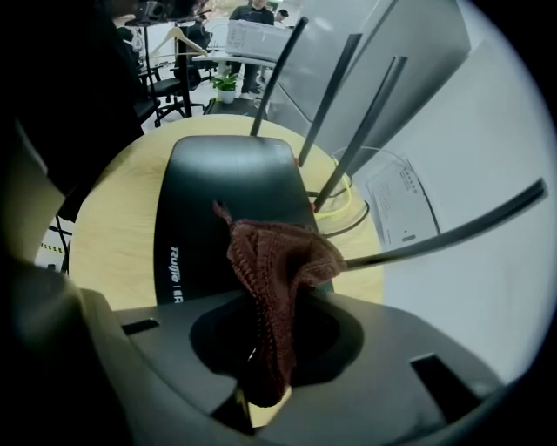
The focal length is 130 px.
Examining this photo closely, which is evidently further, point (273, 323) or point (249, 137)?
point (249, 137)

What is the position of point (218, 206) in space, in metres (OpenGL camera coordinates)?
(-0.068, 0.015, -0.138)

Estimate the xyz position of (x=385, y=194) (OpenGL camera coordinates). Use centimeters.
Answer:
(41.6, 10.1, -42.3)

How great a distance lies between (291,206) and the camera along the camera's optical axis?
0.535ft

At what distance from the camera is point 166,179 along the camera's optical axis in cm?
12.5

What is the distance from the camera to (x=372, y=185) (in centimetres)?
48.8

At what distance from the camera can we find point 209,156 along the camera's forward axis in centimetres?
15.3

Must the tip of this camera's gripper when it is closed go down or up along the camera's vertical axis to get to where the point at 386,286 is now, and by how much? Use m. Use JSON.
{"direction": "down", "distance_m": 0.200}

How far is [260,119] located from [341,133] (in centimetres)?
50.5

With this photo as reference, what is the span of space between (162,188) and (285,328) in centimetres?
18.5

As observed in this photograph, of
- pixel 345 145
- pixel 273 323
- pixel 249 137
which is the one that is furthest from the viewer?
pixel 345 145

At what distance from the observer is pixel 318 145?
1.774ft

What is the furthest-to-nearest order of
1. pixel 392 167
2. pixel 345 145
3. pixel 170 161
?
1. pixel 345 145
2. pixel 392 167
3. pixel 170 161

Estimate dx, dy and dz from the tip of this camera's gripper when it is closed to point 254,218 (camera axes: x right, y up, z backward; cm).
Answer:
(-2.0, 5.6, -3.8)

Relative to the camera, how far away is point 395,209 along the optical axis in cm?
38.3

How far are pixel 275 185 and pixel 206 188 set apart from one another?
0.085 meters

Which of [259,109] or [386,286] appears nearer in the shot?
[259,109]

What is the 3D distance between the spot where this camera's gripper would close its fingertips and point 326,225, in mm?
148

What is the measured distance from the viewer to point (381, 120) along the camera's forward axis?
16.97 inches

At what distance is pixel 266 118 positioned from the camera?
0.680 meters

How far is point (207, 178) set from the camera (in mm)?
144

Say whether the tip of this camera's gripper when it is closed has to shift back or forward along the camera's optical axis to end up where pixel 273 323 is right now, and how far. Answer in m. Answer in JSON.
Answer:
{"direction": "back", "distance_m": 0.032}

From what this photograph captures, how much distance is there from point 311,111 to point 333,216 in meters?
0.426

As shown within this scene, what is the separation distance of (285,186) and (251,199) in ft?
0.160

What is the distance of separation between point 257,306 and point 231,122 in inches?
13.97

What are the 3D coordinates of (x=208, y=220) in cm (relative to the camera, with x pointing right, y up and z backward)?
(-7.5, 0.0, -12.9)
